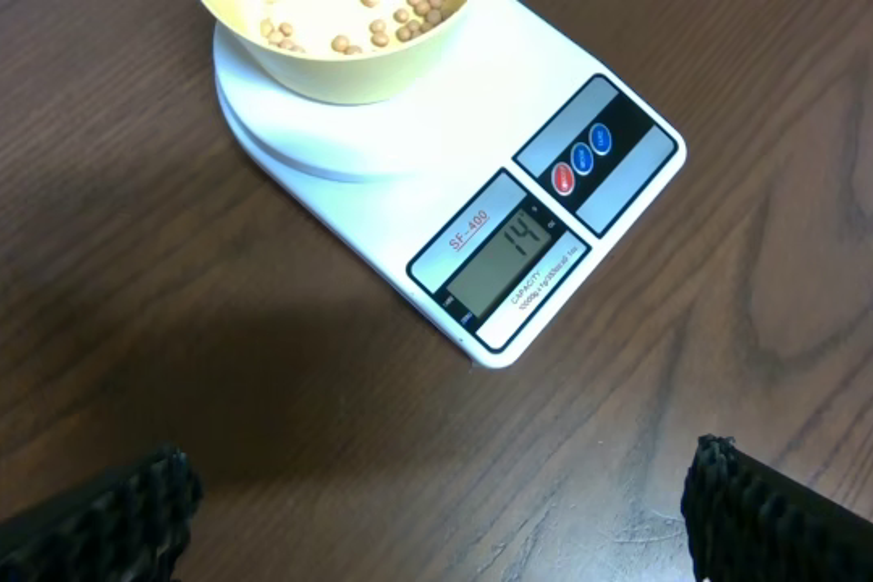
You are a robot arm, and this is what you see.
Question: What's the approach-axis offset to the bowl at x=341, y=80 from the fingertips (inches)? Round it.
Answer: about 6 inches

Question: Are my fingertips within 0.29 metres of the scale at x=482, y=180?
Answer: yes

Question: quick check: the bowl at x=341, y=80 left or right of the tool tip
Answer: left

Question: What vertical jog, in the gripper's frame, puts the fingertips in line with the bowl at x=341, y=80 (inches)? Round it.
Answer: 2 inches up

